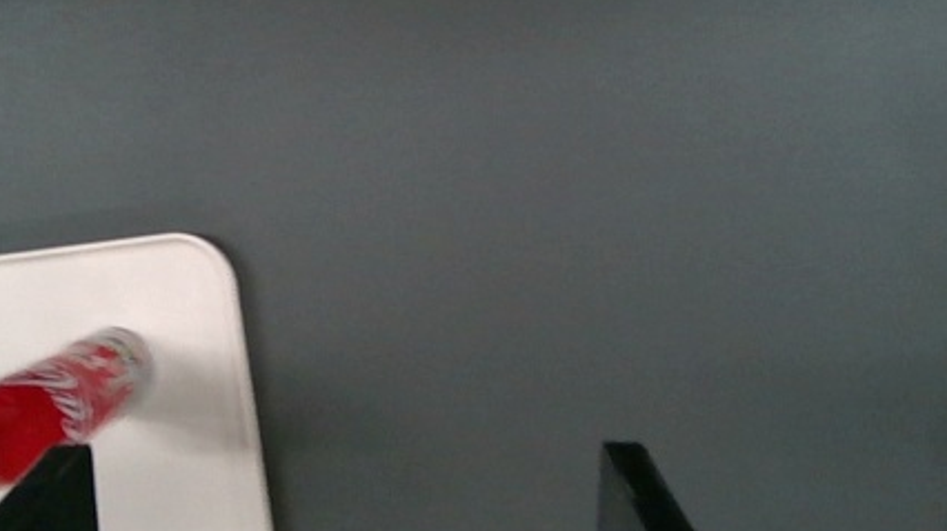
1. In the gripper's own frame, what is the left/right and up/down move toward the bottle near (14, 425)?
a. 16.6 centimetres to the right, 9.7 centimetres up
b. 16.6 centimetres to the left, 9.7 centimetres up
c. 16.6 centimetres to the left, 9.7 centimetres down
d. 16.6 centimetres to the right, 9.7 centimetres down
c.
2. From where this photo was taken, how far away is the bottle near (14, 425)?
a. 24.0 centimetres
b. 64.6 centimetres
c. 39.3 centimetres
c.
